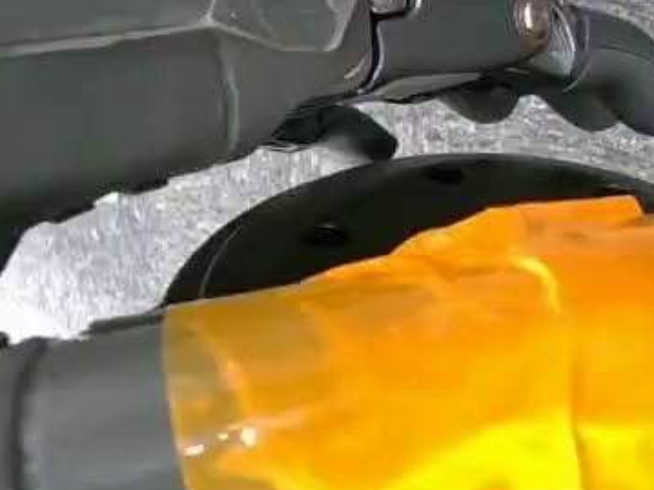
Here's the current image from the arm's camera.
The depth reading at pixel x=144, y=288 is 50.3 inches.
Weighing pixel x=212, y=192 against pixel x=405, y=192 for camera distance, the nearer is pixel x=405, y=192.
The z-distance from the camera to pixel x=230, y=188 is 42.1 inches.
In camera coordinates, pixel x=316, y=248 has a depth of 5.5 inches.
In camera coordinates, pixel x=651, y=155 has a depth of 25.3 inches.
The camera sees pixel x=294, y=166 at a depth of 38.3 inches.
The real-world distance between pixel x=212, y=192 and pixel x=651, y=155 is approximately 24.3 inches.
